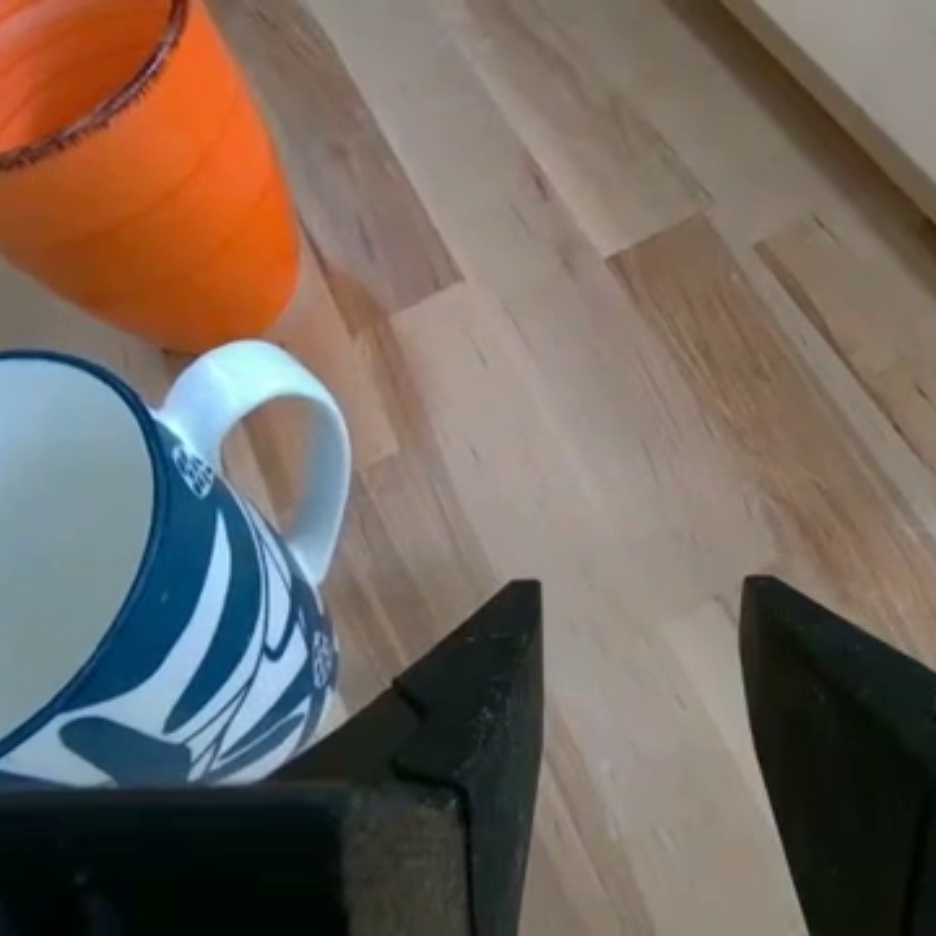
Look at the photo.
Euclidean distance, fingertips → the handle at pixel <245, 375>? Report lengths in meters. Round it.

Around 0.10 m, I'd say.

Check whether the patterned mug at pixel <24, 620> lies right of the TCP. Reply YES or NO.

NO

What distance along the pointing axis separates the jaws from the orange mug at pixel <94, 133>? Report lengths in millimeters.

115 mm in the pointing direction.

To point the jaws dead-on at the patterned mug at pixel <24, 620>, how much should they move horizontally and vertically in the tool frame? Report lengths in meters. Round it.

In gripper coordinates, pointing the fingers straight at the patterned mug at pixel <24, 620> calls for a shift of 0.13 m left and 0.04 m down.

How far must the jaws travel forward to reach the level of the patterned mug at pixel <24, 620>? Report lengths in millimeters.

Looks like 61 mm.

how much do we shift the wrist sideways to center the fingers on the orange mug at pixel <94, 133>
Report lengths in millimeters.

For the orange mug at pixel <94, 133>: 122 mm left.

